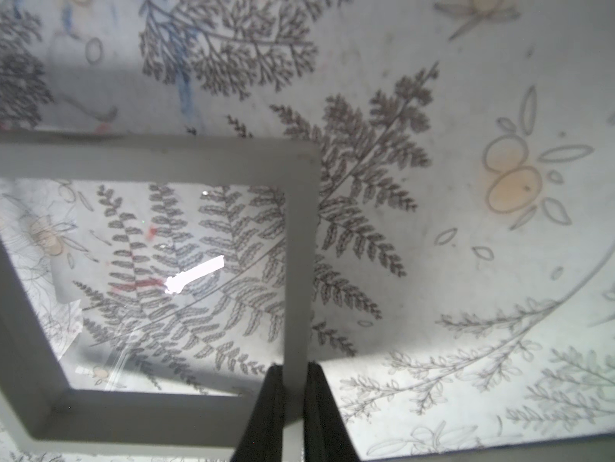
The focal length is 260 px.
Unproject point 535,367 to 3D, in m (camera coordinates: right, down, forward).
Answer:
(0.081, 0.046, 0.097)

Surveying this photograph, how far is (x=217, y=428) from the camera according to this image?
0.326 feet

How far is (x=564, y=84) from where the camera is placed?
63 millimetres

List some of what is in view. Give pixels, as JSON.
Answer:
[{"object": "grey clear-centred brooch box", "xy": [300, 240]}]

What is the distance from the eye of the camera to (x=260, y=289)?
0.09m

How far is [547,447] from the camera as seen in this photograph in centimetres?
11.3

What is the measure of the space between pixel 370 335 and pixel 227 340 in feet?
0.19

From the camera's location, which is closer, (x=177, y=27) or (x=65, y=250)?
(x=177, y=27)

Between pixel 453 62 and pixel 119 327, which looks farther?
pixel 119 327

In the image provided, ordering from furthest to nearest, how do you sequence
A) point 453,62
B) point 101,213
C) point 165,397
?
point 165,397 → point 101,213 → point 453,62

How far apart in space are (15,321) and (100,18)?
9.9 cm

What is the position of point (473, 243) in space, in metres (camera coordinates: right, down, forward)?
(0.050, 0.004, 0.081)

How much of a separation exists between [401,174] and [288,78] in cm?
3.9

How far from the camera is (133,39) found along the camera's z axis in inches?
2.56

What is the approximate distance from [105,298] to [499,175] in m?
0.14

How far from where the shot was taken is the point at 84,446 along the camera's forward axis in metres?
0.09

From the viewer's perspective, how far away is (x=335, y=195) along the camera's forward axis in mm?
77

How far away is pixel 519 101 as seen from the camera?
0.215 ft
